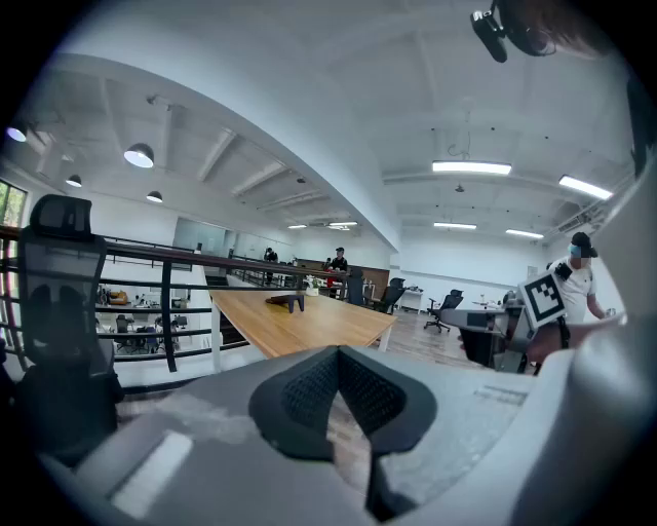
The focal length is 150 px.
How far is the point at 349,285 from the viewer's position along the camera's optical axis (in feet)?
7.44

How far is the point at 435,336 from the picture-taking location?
2876 mm

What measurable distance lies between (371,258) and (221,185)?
6.69 metres

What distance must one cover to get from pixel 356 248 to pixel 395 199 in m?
2.52

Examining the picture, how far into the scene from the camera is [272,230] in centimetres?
668.4

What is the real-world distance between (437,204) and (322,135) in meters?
3.92

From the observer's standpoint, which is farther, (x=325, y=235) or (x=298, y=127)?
(x=325, y=235)

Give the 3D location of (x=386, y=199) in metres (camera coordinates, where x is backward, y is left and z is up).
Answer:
(-3.736, -1.408, 1.708)

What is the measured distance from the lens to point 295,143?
4.500 feet

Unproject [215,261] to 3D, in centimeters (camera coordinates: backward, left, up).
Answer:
(-100.3, 87.5, 3.1)

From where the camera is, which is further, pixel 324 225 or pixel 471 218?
pixel 324 225

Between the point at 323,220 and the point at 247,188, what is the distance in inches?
124.68

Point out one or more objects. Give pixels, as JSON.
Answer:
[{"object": "telephone", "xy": [287, 301]}]

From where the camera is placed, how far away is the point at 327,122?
64.73 inches

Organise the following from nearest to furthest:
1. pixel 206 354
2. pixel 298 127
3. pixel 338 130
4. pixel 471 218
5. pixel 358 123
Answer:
pixel 206 354, pixel 298 127, pixel 338 130, pixel 358 123, pixel 471 218

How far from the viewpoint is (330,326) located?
0.76 meters

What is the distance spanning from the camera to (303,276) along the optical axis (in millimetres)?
1728

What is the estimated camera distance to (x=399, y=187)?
11.784ft
